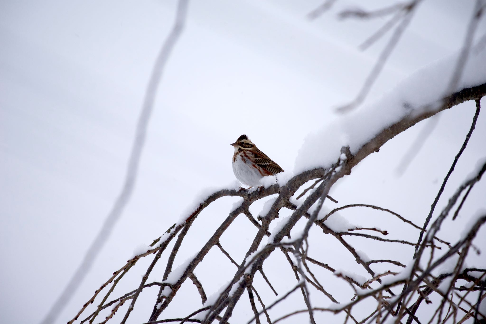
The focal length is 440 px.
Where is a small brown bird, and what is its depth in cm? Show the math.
Pixel: (251, 163)
Endpoints: (234, 143), (264, 176)
Size in the image = √((264 − 234)² + (176 − 143)²) = 45 px
Actual size ≈ 9.2 cm
Depth = focal length × actual size ÷ size in the image = 440 × 9.2 ÷ 45 = 90.0 cm
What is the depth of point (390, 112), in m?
0.462
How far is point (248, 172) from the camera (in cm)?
88.2
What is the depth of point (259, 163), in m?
0.893
